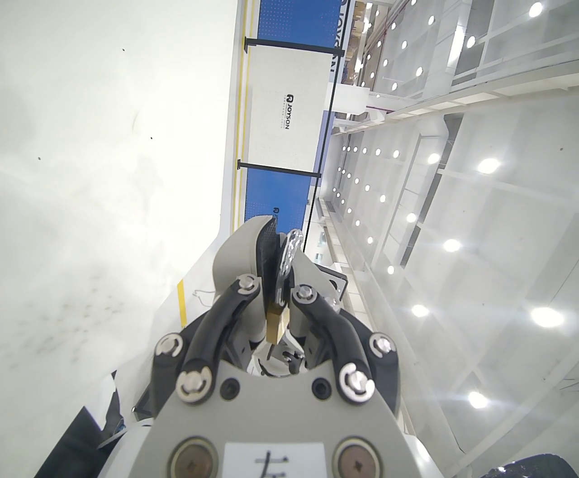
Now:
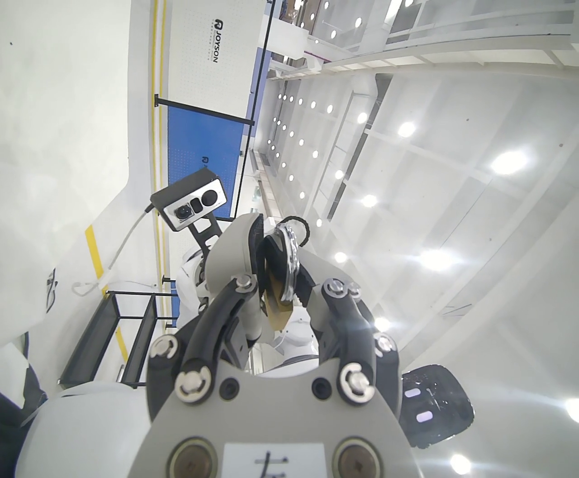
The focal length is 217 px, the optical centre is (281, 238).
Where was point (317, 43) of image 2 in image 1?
[379, 97]
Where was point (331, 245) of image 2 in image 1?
[407, 295]
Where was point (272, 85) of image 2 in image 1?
[336, 139]
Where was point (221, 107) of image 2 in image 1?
[291, 165]
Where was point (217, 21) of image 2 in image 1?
[288, 96]
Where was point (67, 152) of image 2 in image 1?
[182, 215]
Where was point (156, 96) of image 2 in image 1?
[239, 161]
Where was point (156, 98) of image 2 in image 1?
[239, 162]
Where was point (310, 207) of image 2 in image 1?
[379, 252]
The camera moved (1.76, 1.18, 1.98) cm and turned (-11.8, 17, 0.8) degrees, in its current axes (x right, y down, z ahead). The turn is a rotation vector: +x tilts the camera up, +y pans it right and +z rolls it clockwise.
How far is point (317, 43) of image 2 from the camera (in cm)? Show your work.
In image 1: (379, 97)
Lens distortion: too large to triangulate
Depth by eye ≈ 830.2 cm
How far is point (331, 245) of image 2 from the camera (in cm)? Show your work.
In image 1: (407, 295)
Lens distortion: small
With the camera's turn undone = (407, 295) rotated by (11.8, -17, -0.8) degrees = (330, 244)
Shift in x = 330 − 331 = -1 px, too small to triangulate
Depth by eye ≈ 919.7 cm
